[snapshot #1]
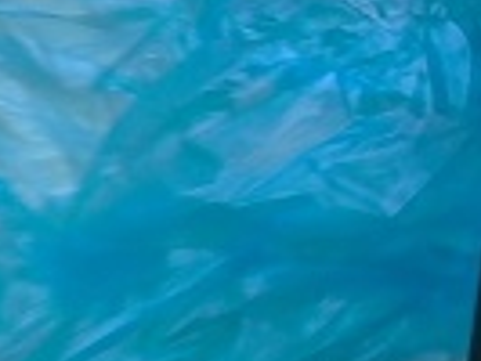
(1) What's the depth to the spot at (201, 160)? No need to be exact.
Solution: About 0.23 m from the camera.
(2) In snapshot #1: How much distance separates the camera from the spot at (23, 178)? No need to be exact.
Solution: The spot at (23, 178) sits about 0.22 m away.
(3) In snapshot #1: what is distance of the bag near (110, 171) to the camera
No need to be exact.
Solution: Around 0.22 m.
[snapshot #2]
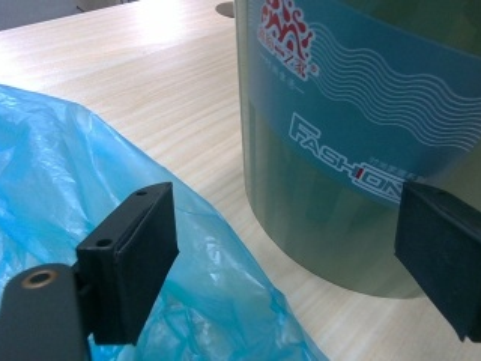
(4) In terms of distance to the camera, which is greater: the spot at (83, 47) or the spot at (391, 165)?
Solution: the spot at (83, 47)
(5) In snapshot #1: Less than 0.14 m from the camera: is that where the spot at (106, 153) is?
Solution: no
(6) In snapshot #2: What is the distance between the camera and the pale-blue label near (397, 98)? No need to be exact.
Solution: The depth is 0.08 m.
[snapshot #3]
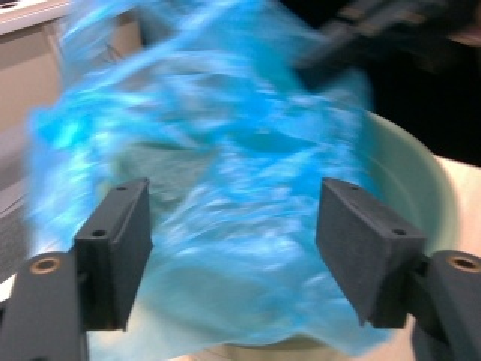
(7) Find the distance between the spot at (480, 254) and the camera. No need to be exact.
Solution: 0.41 m from the camera.
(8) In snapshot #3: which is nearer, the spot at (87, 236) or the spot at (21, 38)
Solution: The spot at (87, 236), by the look of it.
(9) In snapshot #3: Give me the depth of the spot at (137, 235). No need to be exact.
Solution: I'd estimate 0.09 m.
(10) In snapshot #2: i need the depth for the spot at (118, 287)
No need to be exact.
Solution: Close to 0.07 m.
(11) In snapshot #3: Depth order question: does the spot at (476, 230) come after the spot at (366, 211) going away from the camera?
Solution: yes
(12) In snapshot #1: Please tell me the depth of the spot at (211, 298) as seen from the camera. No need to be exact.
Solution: About 0.20 m from the camera.
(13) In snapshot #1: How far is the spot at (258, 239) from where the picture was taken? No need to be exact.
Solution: That's 0.21 m.
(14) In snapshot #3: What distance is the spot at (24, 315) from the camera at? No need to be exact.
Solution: 0.05 m, roughly.
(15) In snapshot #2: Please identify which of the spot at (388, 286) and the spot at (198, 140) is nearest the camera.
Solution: That would be the spot at (388, 286).
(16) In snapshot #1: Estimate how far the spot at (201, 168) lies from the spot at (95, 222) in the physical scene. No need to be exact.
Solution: I get 0.03 m.
